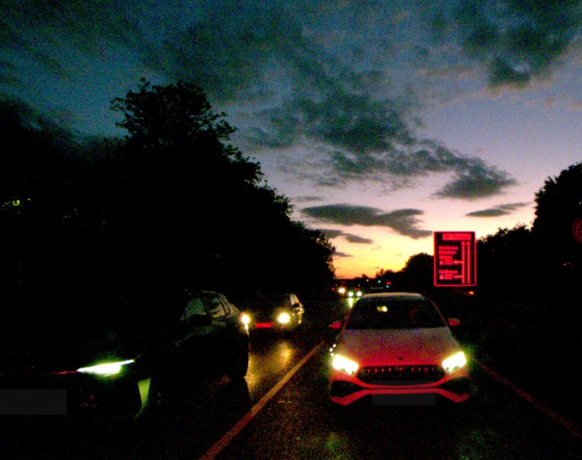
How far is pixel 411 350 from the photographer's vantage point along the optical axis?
519cm

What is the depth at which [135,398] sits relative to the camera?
15.0 ft

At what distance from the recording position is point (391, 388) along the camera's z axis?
4.82 metres

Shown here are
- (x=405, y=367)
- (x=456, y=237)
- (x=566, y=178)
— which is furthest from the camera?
(x=566, y=178)

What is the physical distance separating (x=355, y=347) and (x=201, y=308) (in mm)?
2585

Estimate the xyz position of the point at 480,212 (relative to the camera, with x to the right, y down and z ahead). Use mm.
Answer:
(11122, -1165, 24610)

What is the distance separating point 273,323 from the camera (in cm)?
1436

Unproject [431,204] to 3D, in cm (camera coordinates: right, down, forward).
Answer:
(835, -158, 2525)

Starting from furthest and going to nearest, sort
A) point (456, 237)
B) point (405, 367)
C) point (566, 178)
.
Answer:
point (566, 178) → point (456, 237) → point (405, 367)

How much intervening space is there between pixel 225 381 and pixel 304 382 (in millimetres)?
1528

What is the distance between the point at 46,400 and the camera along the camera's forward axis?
4382mm

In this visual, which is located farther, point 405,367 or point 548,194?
point 548,194

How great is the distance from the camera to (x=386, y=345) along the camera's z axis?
5.48m

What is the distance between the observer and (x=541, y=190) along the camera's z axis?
37539mm

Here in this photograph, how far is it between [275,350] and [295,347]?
32.5 inches

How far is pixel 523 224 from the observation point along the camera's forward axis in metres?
52.7

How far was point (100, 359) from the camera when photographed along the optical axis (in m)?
4.94

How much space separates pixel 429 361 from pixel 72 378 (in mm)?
3767

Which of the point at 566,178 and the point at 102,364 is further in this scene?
the point at 566,178

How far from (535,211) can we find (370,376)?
41035mm

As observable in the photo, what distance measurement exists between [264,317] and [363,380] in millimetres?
10035

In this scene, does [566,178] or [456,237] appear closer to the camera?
[456,237]

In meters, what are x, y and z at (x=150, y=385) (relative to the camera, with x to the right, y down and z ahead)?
(-1.46, 1.66, 4.84)
